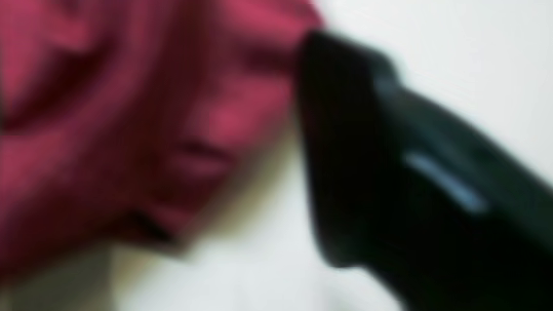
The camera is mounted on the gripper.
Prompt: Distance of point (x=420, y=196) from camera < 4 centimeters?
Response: No

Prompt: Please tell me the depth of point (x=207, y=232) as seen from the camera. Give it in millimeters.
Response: Approximately 178 millimeters

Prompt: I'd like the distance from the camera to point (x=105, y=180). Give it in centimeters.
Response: Approximately 16.5 centimeters

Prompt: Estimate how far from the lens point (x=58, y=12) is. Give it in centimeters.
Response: Approximately 17.0 centimeters

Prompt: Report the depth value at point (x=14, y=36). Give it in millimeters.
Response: Approximately 163 millimeters

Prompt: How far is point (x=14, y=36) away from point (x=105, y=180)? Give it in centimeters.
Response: Approximately 5.4 centimeters

